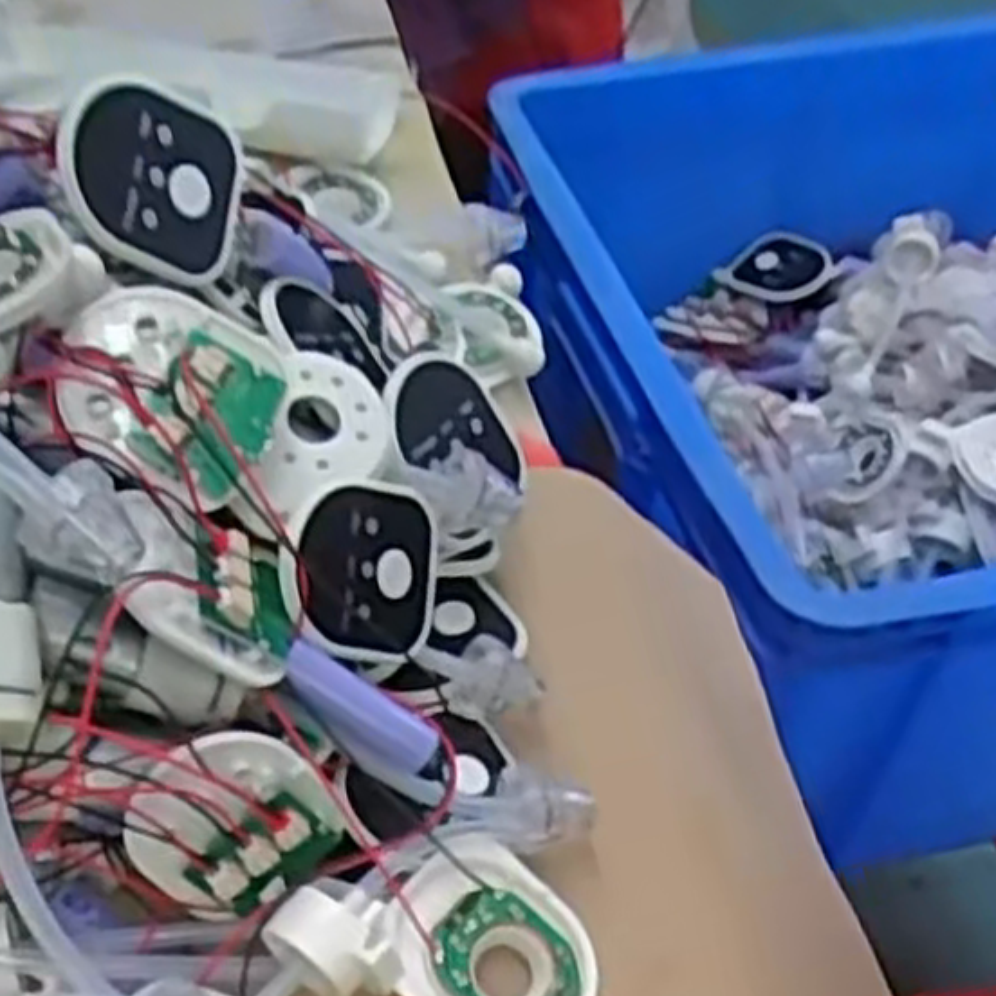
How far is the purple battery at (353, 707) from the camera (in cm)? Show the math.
Edges: (285, 661), (436, 761)
Real span ~ 4.8 cm
Span in pixels = sqrt((436 - 285)**2 + (761 - 661)**2) = 181 px
Focal length ~ 1380 px
Depth = focal length * real span / span in pixels = 1380 * 4.8 / 181 = 36.6 cm
